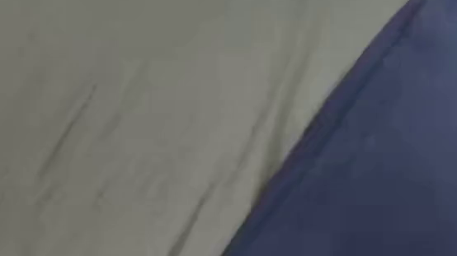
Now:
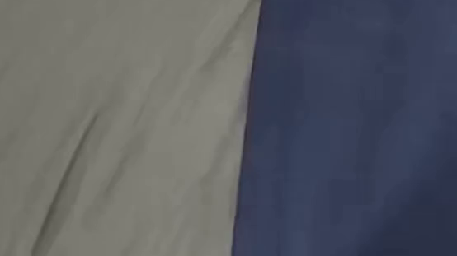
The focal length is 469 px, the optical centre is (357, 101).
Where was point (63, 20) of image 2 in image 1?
[82, 3]
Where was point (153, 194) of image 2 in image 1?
[134, 119]
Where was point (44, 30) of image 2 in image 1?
[68, 7]
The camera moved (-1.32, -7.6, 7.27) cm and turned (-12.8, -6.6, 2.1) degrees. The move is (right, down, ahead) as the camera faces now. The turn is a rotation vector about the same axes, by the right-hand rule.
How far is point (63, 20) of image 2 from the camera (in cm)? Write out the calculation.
Same point in image 1: (82, 3)
Lens distortion: too large to triangulate
Estimated depth ≈ 18.1 cm
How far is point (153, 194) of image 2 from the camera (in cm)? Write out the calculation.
Same point in image 1: (134, 119)
Lens distortion: too large to triangulate
Estimated depth ≈ 16.9 cm
